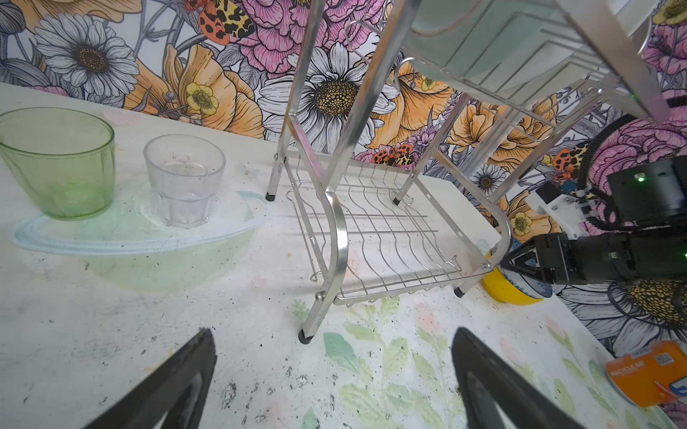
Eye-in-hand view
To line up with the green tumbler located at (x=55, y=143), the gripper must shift left.
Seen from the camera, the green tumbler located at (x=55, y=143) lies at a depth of 266 millimeters.
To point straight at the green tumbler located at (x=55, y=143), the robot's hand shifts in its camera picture up.
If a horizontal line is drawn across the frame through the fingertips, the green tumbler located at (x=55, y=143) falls above it.
